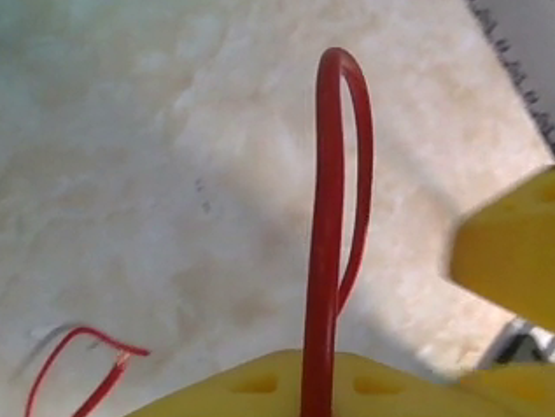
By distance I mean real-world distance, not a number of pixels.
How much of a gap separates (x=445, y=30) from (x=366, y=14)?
3.45 inches

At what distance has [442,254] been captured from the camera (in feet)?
1.686

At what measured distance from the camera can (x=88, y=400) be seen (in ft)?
1.174

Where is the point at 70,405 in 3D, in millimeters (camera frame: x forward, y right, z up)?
(354, -101, -96)

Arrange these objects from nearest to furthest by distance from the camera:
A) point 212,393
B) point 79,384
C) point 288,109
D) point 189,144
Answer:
point 212,393 < point 79,384 < point 189,144 < point 288,109

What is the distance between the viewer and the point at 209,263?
40.7 cm

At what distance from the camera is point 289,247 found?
440 millimetres

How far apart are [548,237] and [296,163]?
30.4cm

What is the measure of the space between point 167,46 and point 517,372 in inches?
13.57

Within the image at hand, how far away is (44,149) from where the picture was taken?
366 millimetres

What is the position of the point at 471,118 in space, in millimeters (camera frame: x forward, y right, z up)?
(562, 162, 75)

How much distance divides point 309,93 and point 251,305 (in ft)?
0.492

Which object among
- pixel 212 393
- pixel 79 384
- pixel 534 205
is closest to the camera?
pixel 212 393

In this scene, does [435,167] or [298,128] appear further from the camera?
[435,167]

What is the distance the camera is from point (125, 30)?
40.2 centimetres

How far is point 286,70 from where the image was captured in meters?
0.463

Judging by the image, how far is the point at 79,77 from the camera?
1.253 ft

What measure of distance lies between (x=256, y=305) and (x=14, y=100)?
0.179m

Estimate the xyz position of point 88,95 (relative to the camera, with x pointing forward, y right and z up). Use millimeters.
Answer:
(384, -105, 63)

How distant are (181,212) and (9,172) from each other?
0.316 ft

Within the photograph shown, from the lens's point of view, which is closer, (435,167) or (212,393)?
(212,393)

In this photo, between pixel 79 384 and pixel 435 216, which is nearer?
pixel 79 384

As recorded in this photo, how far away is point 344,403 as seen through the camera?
0.255 ft
